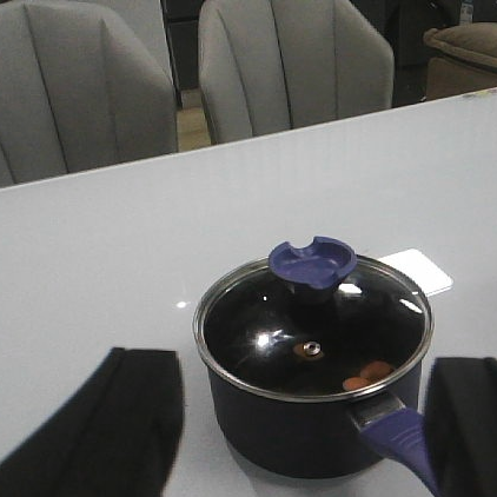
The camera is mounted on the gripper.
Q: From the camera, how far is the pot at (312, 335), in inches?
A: 15.8 in
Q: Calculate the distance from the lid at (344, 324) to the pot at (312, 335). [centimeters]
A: 2.4 cm
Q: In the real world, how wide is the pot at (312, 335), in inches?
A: 5.4 in
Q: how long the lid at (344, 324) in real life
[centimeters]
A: 16.8 cm
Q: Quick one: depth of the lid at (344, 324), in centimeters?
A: 40.6 cm
